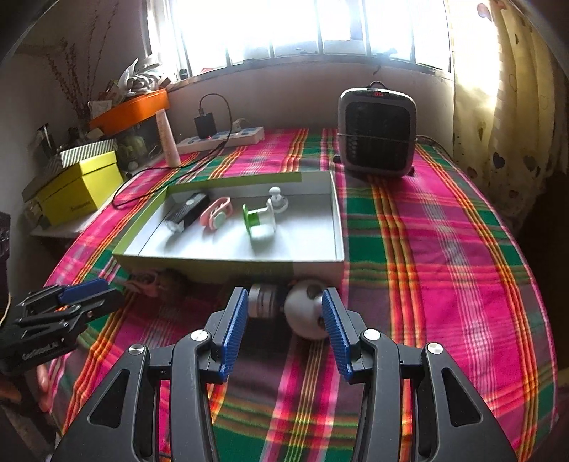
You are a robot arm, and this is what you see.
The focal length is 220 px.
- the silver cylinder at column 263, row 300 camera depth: 15cm
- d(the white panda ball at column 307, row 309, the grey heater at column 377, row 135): 25cm
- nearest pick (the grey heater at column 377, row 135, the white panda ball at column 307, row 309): the white panda ball
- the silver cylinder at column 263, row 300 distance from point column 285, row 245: 8cm
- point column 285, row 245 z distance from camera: 22cm
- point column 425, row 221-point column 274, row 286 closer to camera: point column 274, row 286
